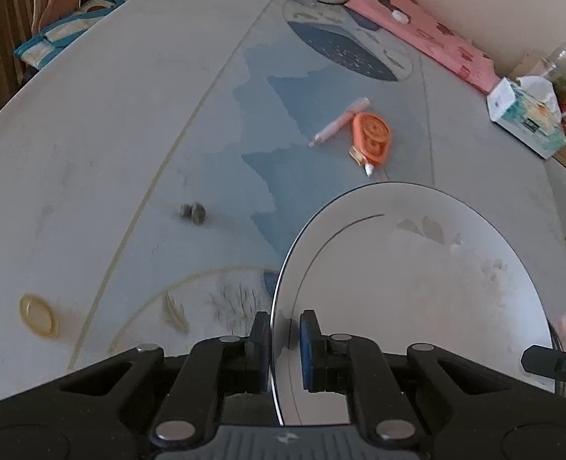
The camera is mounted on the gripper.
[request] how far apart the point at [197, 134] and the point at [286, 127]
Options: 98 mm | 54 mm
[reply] 98 mm
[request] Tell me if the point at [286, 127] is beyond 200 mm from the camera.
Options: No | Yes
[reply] Yes
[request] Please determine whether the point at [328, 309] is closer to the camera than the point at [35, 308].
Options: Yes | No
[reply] Yes
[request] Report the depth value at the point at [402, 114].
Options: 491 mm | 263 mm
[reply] 491 mm
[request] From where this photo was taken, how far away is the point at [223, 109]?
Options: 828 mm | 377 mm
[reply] 377 mm
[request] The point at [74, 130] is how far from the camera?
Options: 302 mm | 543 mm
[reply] 302 mm
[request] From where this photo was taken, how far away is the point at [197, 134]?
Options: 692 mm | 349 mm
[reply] 349 mm
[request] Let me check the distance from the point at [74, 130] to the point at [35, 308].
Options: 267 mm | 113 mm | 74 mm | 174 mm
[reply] 174 mm
